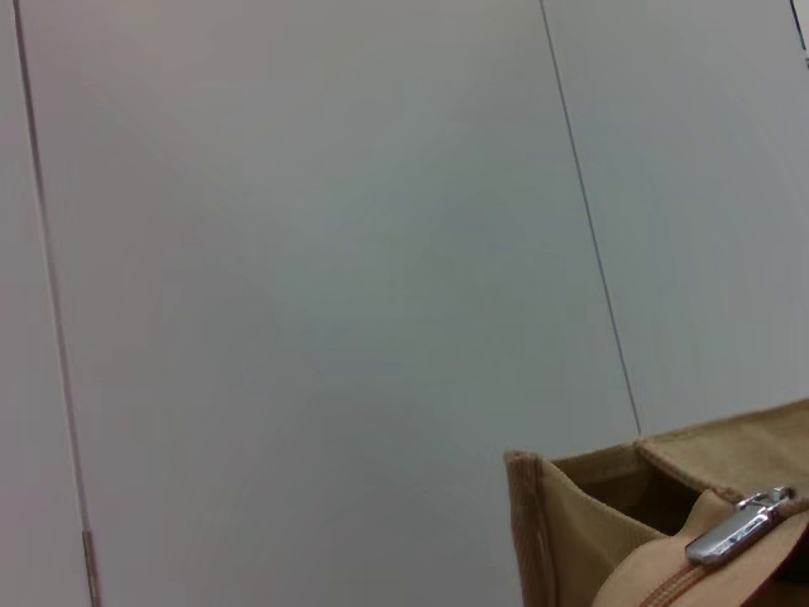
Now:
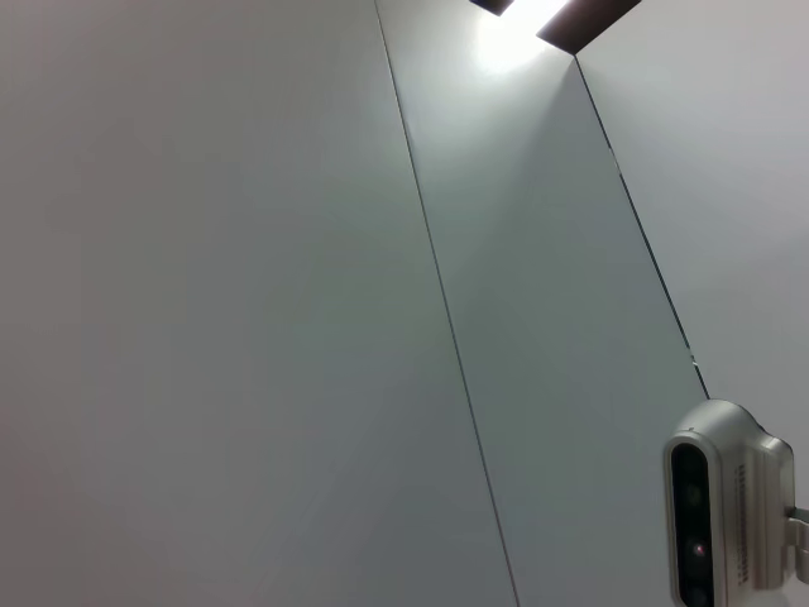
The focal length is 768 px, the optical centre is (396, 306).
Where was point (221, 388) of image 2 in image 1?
[296, 37]
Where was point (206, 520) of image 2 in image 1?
[296, 168]
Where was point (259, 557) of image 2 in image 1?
[350, 203]
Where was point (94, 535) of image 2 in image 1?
[192, 178]
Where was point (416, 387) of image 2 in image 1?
[497, 40]
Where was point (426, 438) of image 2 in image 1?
[508, 93]
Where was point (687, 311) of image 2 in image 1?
out of view
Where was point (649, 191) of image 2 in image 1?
out of view
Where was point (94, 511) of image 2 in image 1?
[189, 155]
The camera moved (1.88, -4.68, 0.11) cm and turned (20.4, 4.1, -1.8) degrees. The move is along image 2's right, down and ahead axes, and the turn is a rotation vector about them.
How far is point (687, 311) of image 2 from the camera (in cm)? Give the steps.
In image 1: out of view, so can't triangulate
Estimated depth ≈ 92.9 cm
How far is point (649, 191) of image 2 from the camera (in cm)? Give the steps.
In image 1: out of view, so can't triangulate
Estimated depth ≈ 98.0 cm
